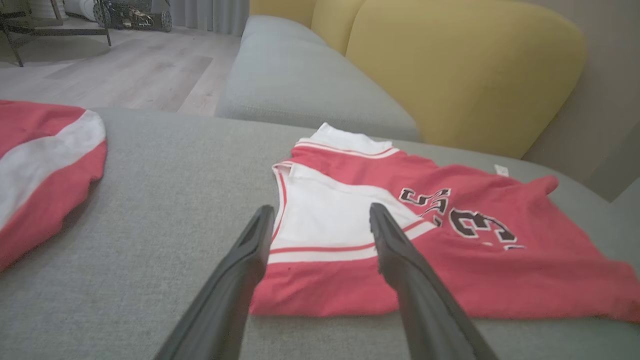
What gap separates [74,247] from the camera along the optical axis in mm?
174

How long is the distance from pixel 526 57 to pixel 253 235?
0.735 meters

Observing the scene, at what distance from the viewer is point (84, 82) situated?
1.205 metres

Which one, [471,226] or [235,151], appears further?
[235,151]

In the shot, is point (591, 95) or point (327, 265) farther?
point (591, 95)

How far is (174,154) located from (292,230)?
18.0 centimetres

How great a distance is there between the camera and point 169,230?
0.660 ft

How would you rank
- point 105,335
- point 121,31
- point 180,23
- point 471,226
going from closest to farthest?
point 105,335
point 471,226
point 121,31
point 180,23

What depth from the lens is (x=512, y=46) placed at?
0.529 metres

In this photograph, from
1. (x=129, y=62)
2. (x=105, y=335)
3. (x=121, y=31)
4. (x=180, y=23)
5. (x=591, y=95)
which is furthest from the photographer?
(x=180, y=23)

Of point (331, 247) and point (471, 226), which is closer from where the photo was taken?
point (331, 247)

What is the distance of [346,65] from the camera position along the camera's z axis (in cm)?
104.3

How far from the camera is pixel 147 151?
28.0cm

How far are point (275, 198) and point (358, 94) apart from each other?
55.6cm

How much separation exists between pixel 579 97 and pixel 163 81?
6.118 feet

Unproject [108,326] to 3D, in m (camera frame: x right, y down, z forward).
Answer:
(-0.130, 0.084, 0.144)

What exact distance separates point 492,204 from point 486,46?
47.2cm

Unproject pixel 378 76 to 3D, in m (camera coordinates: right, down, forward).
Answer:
(0.254, -0.495, 1.048)

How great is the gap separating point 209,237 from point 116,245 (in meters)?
0.067

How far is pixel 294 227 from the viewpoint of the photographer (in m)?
0.216

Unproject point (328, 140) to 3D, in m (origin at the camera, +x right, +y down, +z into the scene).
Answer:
(0.014, -0.081, 0.396)

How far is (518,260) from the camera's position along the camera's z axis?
222 mm

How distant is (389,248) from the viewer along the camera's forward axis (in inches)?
3.17
